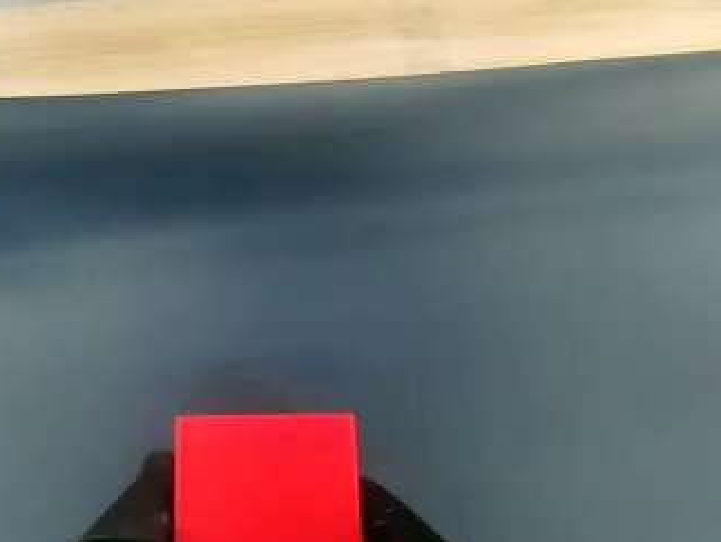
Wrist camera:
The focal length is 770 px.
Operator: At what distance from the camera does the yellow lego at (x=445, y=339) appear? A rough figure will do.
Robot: No yellow lego in view, so I can't say.
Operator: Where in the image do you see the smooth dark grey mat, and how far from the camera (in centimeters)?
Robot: (x=552, y=344), 20 centimeters
